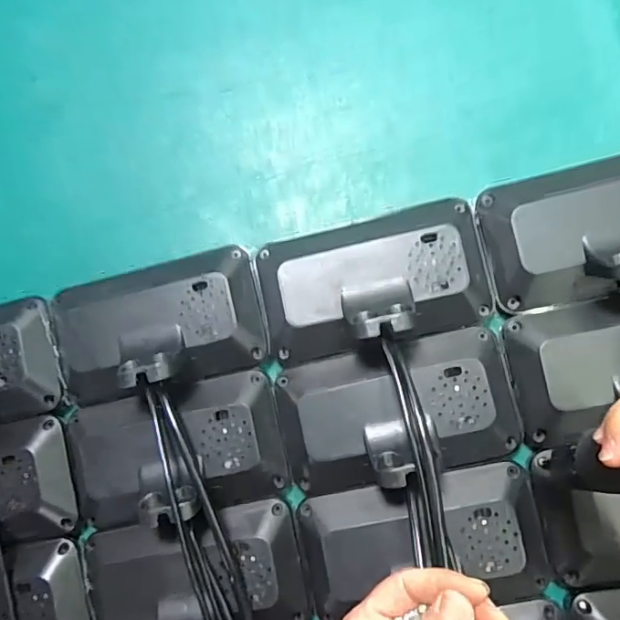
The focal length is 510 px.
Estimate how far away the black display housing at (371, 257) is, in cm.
35.2
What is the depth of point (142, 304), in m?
0.34
